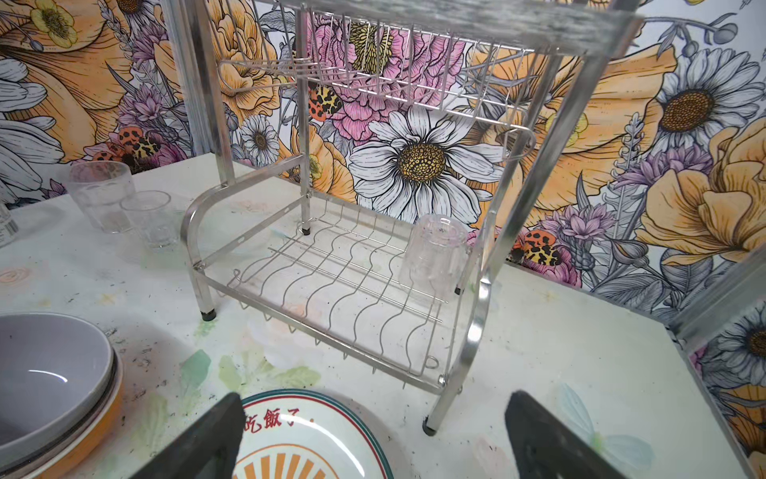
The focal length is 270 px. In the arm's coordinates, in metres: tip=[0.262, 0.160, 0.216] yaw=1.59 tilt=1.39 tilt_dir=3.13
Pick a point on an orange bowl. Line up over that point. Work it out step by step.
Orange bowl: pixel (95, 431)
Where the gripper would land: below the picture
Offset right in the picture ~ -0.196 m
Offset up in the picture ~ 0.046 m
Picture right, in the arm's axes = (cos(yaw), sin(yaw)) = (cos(1.59), sin(1.59)) = (-0.019, 1.000)
Picture up, in the arm's axes = (-sin(yaw), cos(yaw)) = (-1.000, -0.019)
Move = offset right * picture right + offset up * picture up = -0.196 * (-0.019, 1.000) + 0.046 * (-1.000, -0.019) = (-0.042, -0.197) m
Goal = tip + move = (0.262, 0.160) + (-0.042, -0.197) = (0.220, -0.037) m
Length of the move = sqrt((-0.042)**2 + (-0.197)**2) = 0.201 m
Lined up before moving (within 0.02 m)? 0.201 >= 0.02, so no
